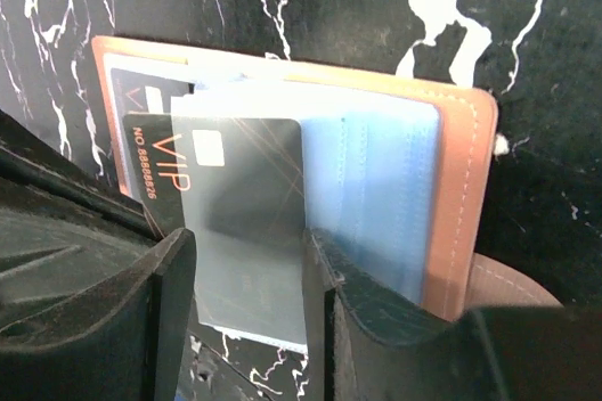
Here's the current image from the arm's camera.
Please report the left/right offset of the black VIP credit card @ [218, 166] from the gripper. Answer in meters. Left by 0.008 meters
